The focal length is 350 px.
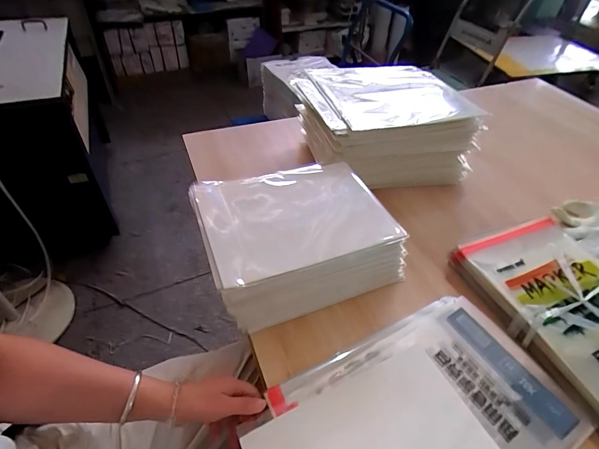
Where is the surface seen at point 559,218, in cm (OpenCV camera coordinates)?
(52.3, -1.2, 70.7)

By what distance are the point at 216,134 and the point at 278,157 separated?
16.6cm

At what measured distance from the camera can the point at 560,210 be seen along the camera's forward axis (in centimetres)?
70.1

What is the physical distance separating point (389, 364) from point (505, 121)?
0.94 meters

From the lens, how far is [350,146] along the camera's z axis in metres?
0.65

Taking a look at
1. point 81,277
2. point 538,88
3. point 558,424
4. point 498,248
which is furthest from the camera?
point 81,277

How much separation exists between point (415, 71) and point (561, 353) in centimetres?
67.7

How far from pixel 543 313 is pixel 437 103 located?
424mm

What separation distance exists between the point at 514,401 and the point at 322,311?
0.28m

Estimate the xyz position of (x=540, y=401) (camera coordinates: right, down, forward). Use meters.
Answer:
(0.310, 0.228, 0.453)

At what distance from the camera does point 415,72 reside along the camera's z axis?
85.5 cm

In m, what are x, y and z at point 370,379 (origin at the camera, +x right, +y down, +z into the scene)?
(0.094, 0.205, 0.464)

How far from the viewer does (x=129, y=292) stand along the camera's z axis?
1.47 metres

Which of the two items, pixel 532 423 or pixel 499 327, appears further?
pixel 499 327

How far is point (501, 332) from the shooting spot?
51.8cm

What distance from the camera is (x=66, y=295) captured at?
1417 mm

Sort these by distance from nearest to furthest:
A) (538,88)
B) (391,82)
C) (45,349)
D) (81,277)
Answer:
(45,349)
(391,82)
(538,88)
(81,277)

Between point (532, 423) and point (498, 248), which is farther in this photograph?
point (498, 248)

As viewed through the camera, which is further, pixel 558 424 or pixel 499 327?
pixel 499 327

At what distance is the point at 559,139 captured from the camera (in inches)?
39.85

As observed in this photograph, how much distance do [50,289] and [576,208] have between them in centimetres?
173.7

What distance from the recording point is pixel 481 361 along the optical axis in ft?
1.60

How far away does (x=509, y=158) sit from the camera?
1.08 metres
